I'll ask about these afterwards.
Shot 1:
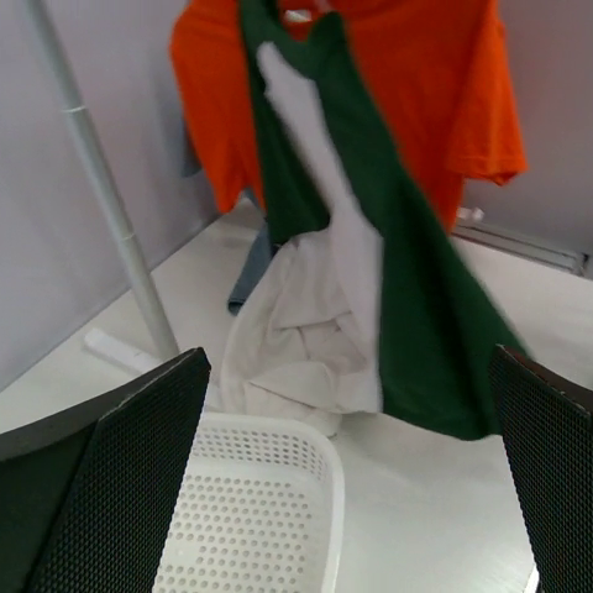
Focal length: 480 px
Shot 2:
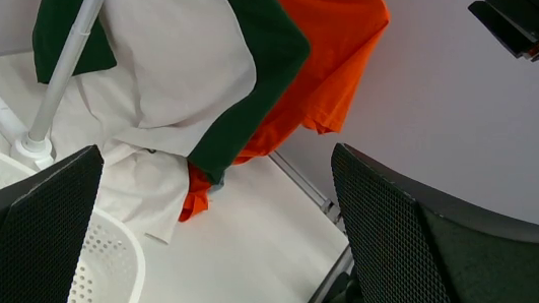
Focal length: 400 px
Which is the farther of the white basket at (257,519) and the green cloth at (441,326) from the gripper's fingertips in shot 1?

The white basket.

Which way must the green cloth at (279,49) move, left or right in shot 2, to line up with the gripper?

Left.

